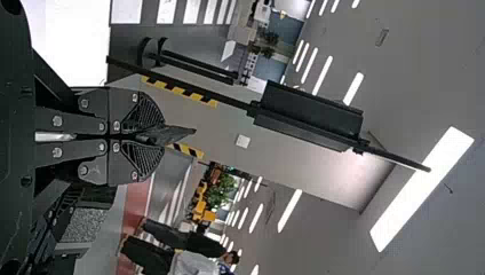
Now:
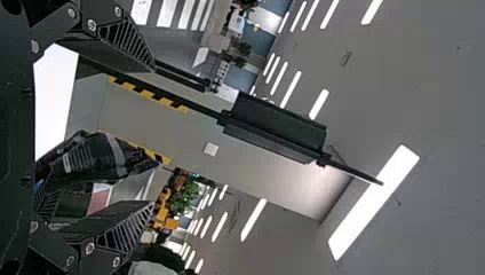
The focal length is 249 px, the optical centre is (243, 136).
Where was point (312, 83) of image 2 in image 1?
[345, 66]
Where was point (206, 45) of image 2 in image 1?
[233, 38]
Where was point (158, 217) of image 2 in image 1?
[196, 209]
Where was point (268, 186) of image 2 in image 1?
[302, 176]
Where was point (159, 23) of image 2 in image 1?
[185, 20]
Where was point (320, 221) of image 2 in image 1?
[360, 212]
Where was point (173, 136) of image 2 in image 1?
[205, 131]
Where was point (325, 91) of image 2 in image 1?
[359, 74]
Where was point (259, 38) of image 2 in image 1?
[286, 25]
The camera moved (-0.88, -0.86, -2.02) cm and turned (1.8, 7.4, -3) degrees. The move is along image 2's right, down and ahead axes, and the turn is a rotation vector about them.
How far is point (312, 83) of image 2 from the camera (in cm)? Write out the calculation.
Same point in image 1: (345, 66)
Lens distortion: small
With the camera's turn undone = (345, 66) rotated by (-1.8, -7.4, 3) degrees = (312, 82)
Shift in y = 82 - 83 = -1 px, too small to triangulate
Depth ≈ 508.0 cm
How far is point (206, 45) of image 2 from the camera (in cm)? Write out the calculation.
Same point in image 1: (233, 38)
Lens distortion: small
With the camera's turn undone = (233, 38) rotated by (-1.8, -7.4, 3) degrees = (206, 45)
Shift in x = 206 - 206 = 0 px, too small to triangulate
Depth ≈ 647.1 cm
